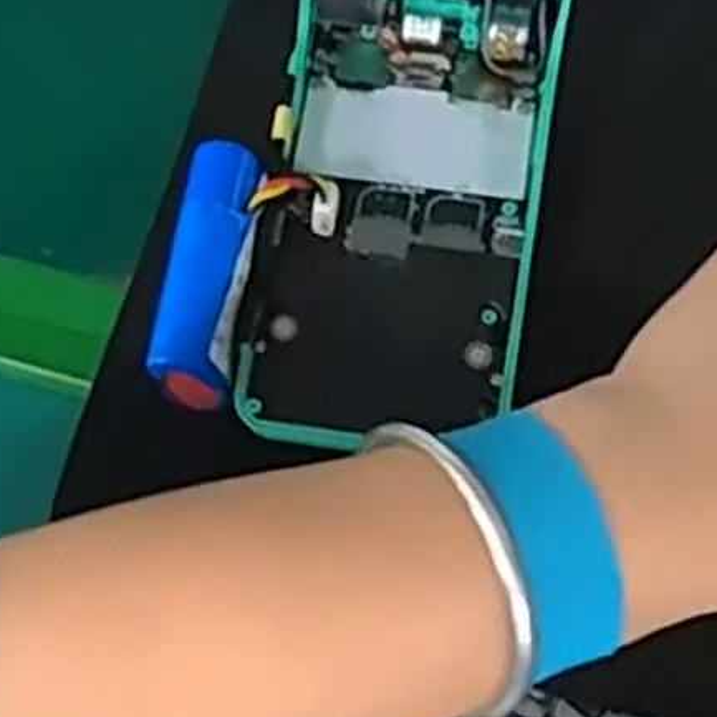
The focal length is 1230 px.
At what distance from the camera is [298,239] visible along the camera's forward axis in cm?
34.7

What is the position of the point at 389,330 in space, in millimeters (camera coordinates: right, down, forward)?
(8, -8, 338)

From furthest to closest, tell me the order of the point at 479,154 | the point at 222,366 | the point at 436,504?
the point at 479,154 → the point at 222,366 → the point at 436,504

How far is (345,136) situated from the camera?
36.3 cm

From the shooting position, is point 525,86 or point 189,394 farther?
point 525,86

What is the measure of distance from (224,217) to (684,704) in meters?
0.176

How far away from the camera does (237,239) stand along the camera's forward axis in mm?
326

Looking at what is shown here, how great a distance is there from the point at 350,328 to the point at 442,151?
0.062 m

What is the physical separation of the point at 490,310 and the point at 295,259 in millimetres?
56

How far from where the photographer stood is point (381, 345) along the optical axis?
1.106ft

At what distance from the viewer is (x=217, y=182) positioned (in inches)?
13.12

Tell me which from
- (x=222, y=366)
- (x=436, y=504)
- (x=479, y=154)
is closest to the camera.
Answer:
(x=436, y=504)

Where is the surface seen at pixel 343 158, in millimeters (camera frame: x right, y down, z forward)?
(-5, -59, 360)

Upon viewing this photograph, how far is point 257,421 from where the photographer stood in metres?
0.324

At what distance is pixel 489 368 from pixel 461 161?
6.6 centimetres

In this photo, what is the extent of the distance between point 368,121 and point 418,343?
2.88 inches

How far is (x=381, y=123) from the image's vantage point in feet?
1.198

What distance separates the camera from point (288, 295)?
34.1 centimetres

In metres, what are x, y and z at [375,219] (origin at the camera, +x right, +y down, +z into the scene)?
(0.005, -0.040, 0.352)

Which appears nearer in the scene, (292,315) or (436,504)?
(436,504)

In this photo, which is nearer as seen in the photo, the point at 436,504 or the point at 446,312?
the point at 436,504

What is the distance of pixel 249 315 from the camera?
1.094 ft

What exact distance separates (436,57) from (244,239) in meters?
0.090
